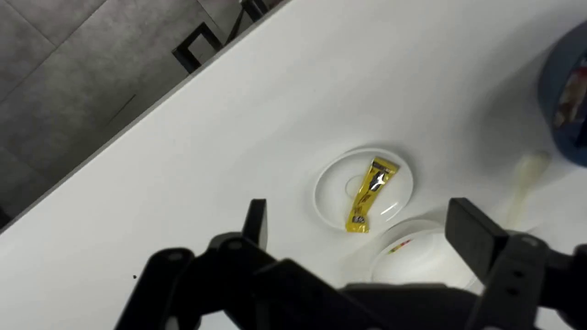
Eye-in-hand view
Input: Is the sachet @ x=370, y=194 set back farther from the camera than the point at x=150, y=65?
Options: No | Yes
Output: No
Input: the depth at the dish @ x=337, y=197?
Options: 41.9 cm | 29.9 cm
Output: 41.9 cm
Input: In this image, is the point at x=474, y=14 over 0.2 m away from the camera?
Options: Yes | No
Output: Yes
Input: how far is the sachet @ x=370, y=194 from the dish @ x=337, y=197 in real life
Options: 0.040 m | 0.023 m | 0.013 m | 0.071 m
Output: 0.040 m
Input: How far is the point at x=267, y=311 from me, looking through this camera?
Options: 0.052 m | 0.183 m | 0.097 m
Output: 0.097 m
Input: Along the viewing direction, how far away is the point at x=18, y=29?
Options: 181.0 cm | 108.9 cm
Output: 108.9 cm
